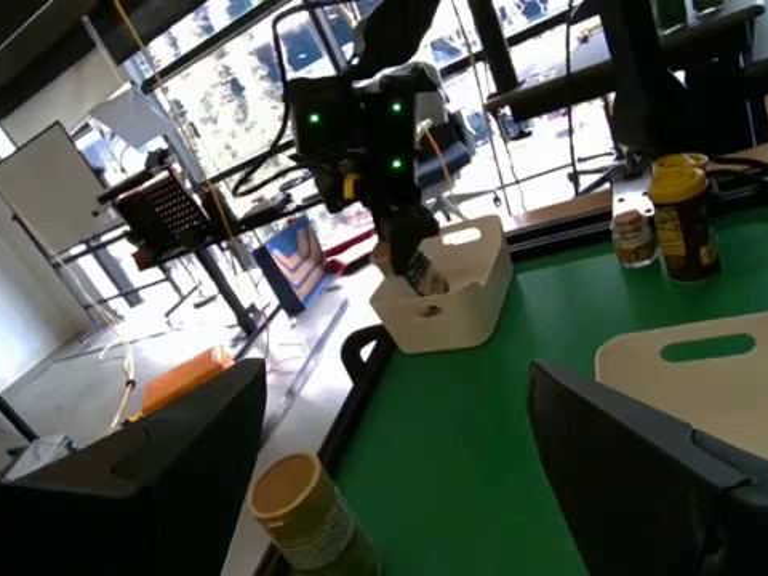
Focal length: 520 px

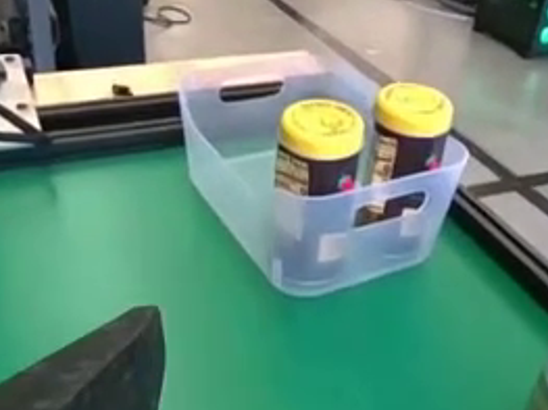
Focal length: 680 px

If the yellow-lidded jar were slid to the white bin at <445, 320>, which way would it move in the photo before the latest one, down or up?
down
